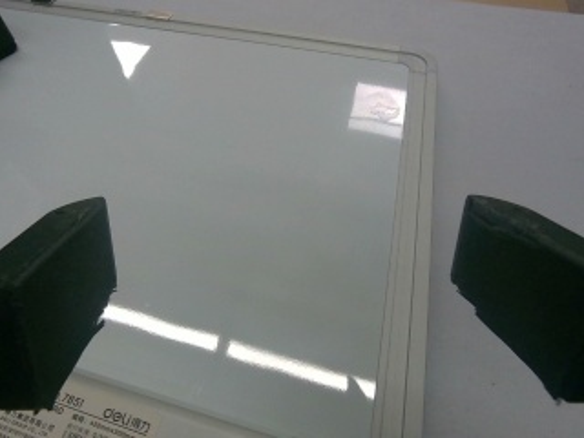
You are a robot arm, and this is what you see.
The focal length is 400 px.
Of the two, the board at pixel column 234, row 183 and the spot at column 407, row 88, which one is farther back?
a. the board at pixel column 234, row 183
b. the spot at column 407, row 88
b
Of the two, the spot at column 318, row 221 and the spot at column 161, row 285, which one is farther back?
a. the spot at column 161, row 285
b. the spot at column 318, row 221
b
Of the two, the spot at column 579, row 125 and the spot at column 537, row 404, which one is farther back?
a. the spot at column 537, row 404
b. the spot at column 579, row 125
b
